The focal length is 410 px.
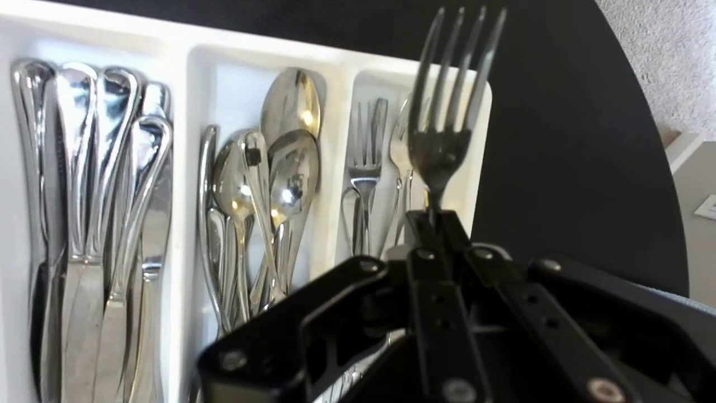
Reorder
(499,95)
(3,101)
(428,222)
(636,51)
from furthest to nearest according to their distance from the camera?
(636,51)
(499,95)
(3,101)
(428,222)

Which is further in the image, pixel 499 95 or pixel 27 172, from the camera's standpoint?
pixel 499 95

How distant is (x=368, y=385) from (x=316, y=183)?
207mm

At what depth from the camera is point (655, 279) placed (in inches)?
15.59

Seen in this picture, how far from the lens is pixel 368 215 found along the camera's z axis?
11.87 inches

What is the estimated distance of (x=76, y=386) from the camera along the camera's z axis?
0.862 feet

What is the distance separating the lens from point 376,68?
247 millimetres

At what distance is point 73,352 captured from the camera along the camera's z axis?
0.26m

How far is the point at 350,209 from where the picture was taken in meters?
0.29

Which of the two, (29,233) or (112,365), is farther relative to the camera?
(112,365)

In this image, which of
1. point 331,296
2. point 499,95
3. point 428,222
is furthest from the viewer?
point 499,95

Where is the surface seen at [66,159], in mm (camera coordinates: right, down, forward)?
(-171, -25, 240)

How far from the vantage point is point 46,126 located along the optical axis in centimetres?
23.3

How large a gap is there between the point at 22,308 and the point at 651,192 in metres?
0.49

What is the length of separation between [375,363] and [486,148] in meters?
0.27

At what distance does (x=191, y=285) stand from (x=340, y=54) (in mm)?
174

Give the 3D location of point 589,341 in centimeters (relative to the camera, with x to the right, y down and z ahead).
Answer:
(4.5, 2.7, 8.1)

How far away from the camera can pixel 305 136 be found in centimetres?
27.7

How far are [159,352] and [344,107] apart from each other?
0.21 meters

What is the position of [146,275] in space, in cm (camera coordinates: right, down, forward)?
(-14.0, 4.8, 26.9)

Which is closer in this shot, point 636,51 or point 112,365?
point 112,365

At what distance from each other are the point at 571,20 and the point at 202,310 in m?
0.35

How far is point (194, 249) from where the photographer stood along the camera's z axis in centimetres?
26.7
